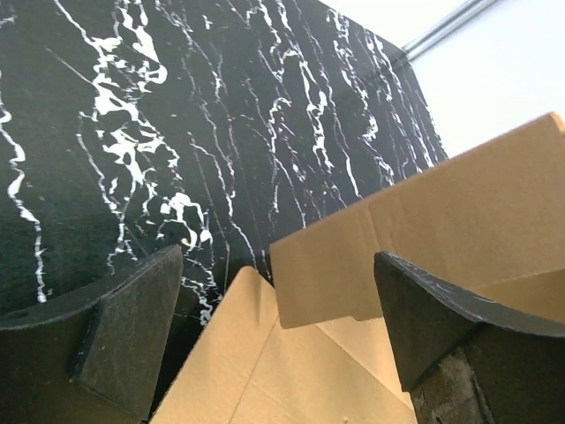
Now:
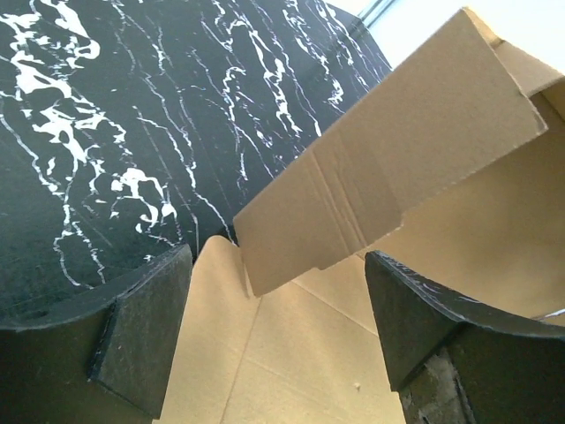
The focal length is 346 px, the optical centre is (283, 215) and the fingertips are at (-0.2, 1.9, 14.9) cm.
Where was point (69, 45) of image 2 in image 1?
[141, 69]
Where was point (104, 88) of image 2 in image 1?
[166, 113]
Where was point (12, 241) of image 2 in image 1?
[76, 253]
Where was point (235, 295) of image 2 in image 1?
[253, 324]
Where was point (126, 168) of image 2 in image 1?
[175, 192]
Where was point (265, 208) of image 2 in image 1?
[304, 246]
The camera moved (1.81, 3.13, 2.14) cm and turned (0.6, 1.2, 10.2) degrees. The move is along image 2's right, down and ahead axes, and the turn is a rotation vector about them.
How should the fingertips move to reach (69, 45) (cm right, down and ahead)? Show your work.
Same point in image 1: (141, 69)
Lens distortion: small
With the camera's turn undone = (141, 69) rotated by (-0.6, -1.2, -10.2) degrees = (110, 100)
Shift in y = 100 - 45 = 55 px
Pixels from centre = 100 - 215 = -115 px
Depth = (focal length × move down - pixels from centre × move ahead) / shift = (346 × 3.13 - (-115) × 2.14) / 55 = (1082.98 - (-246.1)) / 55 = 1329.08 / 55 = 24.2 cm
Right of the camera ≈ -15.3 cm
Down from the camera ≈ -12.1 cm
From the fingertips = (right, down, depth) - fingertips = (-15.3, -12.1, 24.2) - (-0.2, 1.9, 14.9) = (-15.1, -14.0, 9.3) cm
Between the fingers? no
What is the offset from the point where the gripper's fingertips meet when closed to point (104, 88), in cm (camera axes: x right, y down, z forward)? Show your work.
Same point in image 1: (166, 113)
Lens distortion: small
With the camera's turn undone = (166, 113) rotated by (-0.6, -1.2, -10.2) degrees = (142, 139)
Shift in y = 139 - 88 = 51 px
Pixels from centre = 139 - 215 = -76 px
Depth = (focal length × move down - pixels from centre × move ahead) / shift = (346 × 3.13 - (-76) × 2.14) / 51 = (1082.98 - (-162.64)) / 51 = 1245.62 / 51 = 24.4 cm
Right of the camera ≈ -12.9 cm
Down from the camera ≈ -9.0 cm
From the fingertips = (right, down, depth) - fingertips = (-12.9, -9.0, 24.4) - (-0.2, 1.9, 14.9) = (-12.7, -10.9, 9.5) cm
Between the fingers? no
